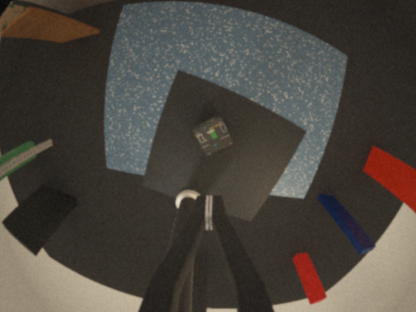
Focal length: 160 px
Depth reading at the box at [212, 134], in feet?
1.3 feet.
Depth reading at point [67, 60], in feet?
3.5 feet.
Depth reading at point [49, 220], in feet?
3.9 feet.
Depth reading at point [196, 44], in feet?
1.2 feet.
